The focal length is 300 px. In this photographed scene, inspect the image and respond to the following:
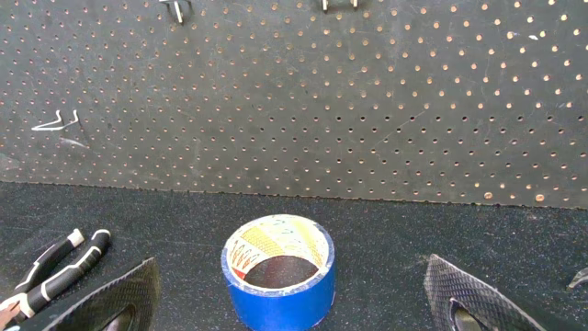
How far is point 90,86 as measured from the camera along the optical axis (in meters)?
0.377

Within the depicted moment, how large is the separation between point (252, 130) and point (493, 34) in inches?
10.16

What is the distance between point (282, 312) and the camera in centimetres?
21.4

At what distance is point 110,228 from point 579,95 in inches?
20.26

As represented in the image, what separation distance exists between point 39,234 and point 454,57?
504 millimetres

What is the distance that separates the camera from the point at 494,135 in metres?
0.308

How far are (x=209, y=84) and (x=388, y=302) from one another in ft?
0.944

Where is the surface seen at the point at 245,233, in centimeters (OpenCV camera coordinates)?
(-4.0, 5.7, 26.0)

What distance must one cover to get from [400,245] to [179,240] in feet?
0.776

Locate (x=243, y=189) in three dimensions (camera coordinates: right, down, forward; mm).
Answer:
(-65, 28, 399)

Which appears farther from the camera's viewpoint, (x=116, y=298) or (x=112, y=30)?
(x=112, y=30)

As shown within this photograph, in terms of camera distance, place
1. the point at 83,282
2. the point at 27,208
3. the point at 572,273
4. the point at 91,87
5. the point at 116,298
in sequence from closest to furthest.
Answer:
the point at 116,298 → the point at 572,273 → the point at 83,282 → the point at 91,87 → the point at 27,208

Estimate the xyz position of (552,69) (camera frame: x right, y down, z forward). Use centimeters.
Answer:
(23.8, -9.1, 27.3)

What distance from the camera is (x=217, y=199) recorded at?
15.68 inches

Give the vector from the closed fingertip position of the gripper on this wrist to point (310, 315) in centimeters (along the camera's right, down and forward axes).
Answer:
(1.4, 8.1, 12.8)

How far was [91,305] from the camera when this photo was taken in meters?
0.068

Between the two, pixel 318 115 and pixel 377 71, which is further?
pixel 318 115

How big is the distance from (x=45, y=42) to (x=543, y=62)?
1.771ft

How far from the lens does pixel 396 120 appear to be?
0.321 meters

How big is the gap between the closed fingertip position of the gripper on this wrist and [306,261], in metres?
0.205

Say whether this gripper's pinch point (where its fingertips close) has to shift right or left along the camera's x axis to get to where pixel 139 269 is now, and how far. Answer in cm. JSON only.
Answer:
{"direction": "left", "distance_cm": 4.5}

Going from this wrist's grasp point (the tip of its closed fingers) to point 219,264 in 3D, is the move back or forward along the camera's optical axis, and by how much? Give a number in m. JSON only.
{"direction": "forward", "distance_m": 0.202}

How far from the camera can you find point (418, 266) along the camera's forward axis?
27.9 cm

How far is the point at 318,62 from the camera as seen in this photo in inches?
12.23

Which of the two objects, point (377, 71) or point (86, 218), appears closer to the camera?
point (377, 71)

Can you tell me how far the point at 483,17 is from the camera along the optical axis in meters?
0.267

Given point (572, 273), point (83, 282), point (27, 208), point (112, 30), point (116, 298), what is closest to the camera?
point (116, 298)
